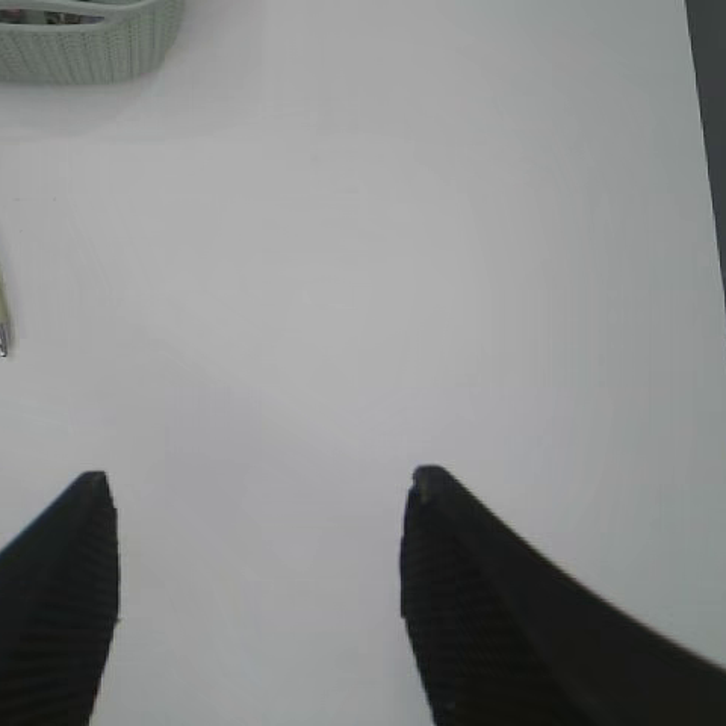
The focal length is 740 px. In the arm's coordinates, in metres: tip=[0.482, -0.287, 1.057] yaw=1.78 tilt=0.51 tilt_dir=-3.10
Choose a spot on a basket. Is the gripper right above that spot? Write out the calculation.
Basket: pixel (126, 38)
Where the gripper would land: (202, 422)
Error right in the picture ≈ -0.037 m
Error up in the picture ≈ 0.189 m
Picture right, in the arm's axes = (cos(yaw), sin(yaw)) = (cos(1.78), sin(1.78)) = (-0.208, 0.978)
Picture up, in the arm's axes = (-sin(yaw), cos(yaw)) = (-0.978, -0.208)
Move = error right × picture right + error up × picture up = -0.037 × (-0.208, 0.978) + 0.189 × (-0.978, -0.208) = (-0.177, -0.075) m
Target = tip + move = (0.482, -0.287) + (-0.177, -0.075) = (0.305, -0.362) m
Distance to move = √((-0.177)² + (-0.075)²) = 0.192 m
Lined up (within 0.02 m)? 0.192 ≥ 0.02, so no
